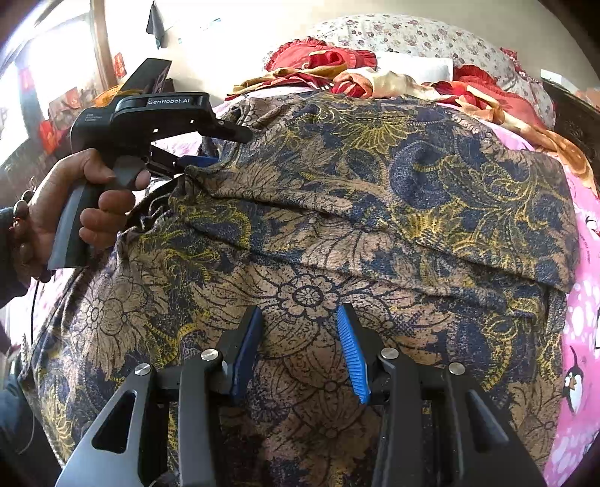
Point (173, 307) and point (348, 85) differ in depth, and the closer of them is point (173, 307).
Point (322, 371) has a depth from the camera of 9.6 centimeters.
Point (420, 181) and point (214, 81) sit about 162.1 centimeters from each other.
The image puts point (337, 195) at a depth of 16.3 centimeters.
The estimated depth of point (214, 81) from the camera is 115.6 centimeters.
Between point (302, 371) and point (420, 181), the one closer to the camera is point (302, 371).
